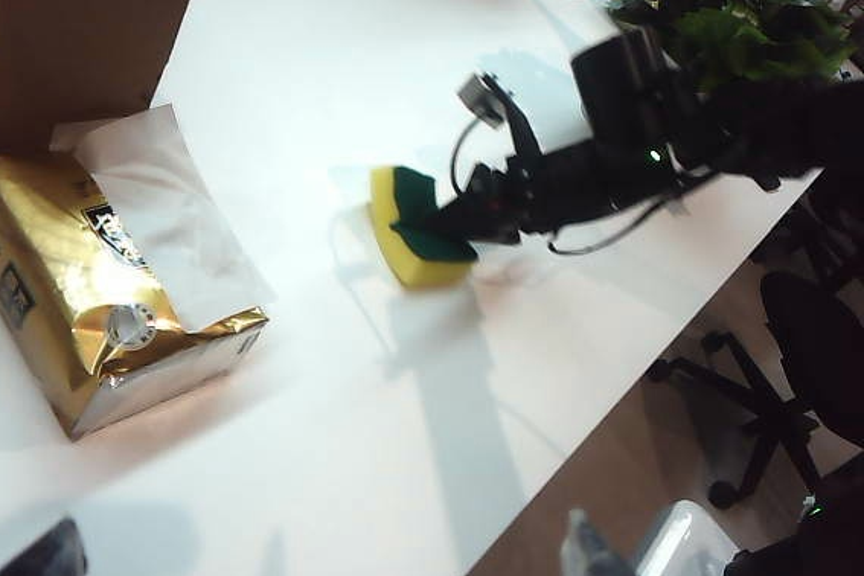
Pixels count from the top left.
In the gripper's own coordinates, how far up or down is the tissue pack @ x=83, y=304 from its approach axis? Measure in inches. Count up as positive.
-3.5
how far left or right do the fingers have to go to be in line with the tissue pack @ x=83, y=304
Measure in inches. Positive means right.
-5.2
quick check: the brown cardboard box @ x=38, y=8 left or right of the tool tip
left
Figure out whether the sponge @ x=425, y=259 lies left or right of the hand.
right
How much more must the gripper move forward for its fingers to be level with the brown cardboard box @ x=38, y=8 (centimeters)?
24.5
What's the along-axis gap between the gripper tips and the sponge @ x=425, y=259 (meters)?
0.401
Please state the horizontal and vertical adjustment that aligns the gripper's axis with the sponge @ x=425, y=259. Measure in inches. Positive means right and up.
(1.3, -6.7)
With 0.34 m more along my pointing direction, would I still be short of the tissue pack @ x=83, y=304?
no
